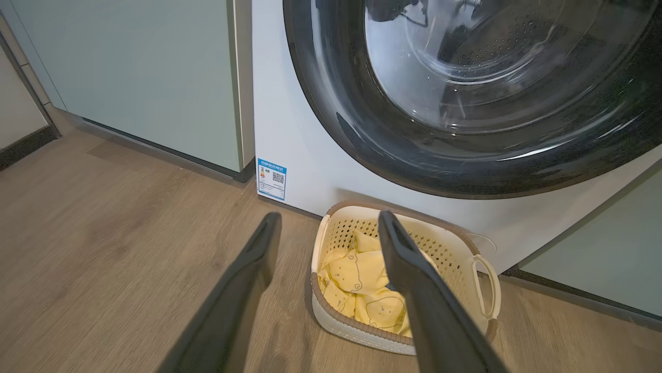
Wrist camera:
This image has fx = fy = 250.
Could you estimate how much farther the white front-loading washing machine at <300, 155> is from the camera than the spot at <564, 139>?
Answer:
approx. 189 mm
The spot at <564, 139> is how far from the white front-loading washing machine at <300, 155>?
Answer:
approx. 409 mm
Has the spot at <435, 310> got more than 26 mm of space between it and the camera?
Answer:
yes
